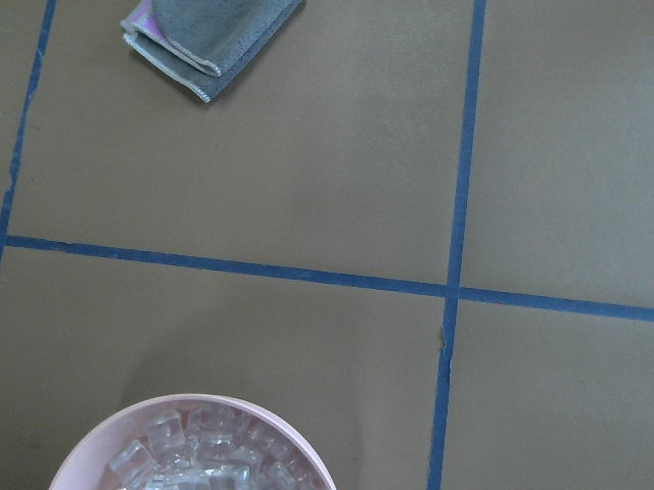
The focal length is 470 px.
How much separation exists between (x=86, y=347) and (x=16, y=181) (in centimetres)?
17.0

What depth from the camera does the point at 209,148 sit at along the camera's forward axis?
1.375 ft

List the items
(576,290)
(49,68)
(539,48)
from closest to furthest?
(576,290) < (539,48) < (49,68)

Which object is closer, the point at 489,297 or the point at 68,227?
the point at 489,297

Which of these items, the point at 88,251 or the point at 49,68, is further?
the point at 49,68

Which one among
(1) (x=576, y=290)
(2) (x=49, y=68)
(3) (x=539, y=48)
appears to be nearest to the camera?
(1) (x=576, y=290)

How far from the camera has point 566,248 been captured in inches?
14.84

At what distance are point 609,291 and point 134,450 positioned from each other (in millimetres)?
380

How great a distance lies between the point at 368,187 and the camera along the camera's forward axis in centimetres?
40.0

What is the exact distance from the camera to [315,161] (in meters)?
0.41

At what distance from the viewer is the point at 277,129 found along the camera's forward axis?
1.362 ft

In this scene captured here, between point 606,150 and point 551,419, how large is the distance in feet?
0.72

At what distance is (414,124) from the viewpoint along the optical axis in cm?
40.3

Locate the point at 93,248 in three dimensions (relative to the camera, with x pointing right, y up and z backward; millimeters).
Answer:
(-208, -5, -418)

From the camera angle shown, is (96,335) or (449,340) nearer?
(449,340)

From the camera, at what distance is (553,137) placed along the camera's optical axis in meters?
0.39

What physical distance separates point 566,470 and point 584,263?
0.16 m

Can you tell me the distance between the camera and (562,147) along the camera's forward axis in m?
0.39

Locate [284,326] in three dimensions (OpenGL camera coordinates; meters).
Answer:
(-0.036, -0.069, -0.392)

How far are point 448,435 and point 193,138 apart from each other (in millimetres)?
328

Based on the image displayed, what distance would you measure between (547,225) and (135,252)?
348mm

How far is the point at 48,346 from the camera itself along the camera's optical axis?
1.347ft

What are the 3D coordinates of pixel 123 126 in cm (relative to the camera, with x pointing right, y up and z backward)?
(-18.7, 10.7, -43.1)
